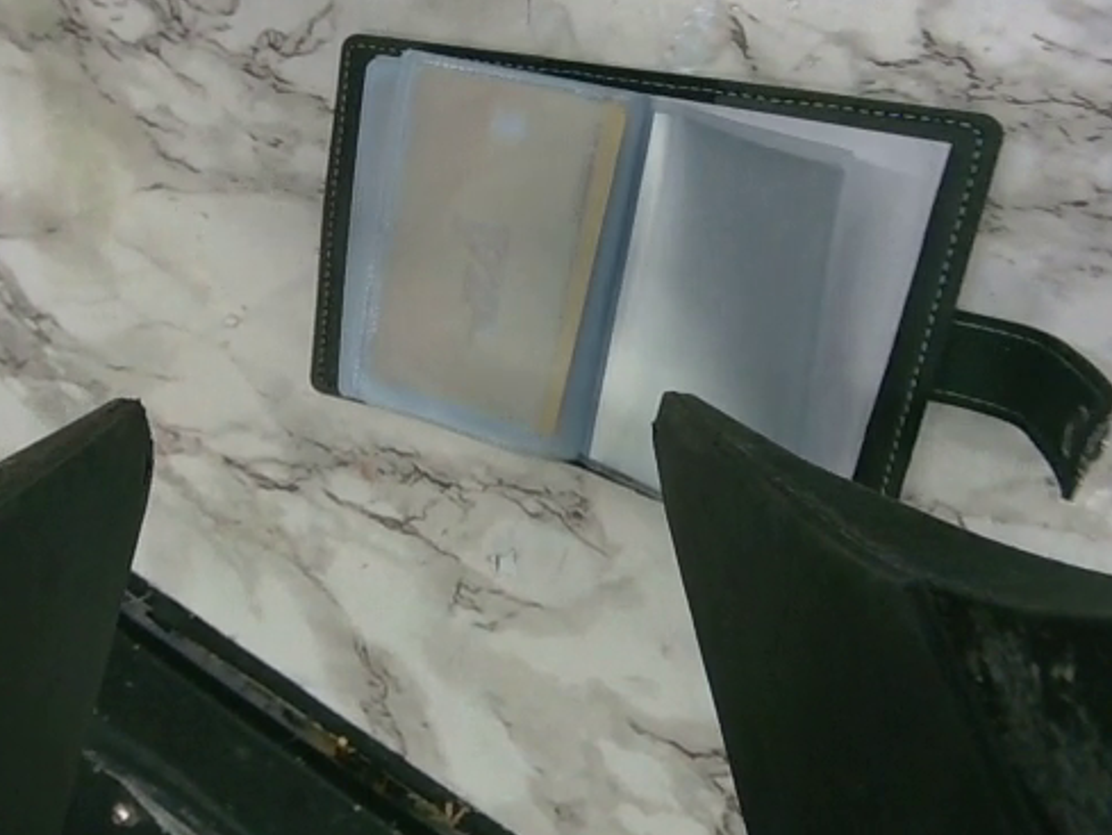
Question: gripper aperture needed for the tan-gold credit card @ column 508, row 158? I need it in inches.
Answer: 2.1 in

